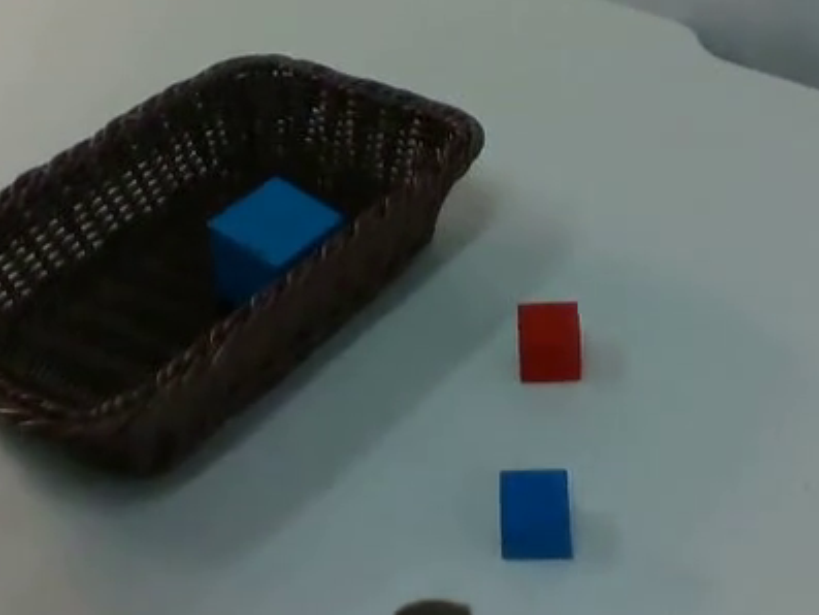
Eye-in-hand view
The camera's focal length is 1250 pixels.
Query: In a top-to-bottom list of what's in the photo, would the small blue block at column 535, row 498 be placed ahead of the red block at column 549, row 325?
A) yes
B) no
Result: B
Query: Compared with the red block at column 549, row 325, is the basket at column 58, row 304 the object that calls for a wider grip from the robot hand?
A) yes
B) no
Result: A
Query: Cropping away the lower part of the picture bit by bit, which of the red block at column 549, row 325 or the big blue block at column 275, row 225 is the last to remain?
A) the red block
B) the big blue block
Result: B
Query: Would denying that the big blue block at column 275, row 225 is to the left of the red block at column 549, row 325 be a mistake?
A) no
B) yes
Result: B
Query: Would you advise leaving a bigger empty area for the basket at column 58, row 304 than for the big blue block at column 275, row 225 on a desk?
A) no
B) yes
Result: B
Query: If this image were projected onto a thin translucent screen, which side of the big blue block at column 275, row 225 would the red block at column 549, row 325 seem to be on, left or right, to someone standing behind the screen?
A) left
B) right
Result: A
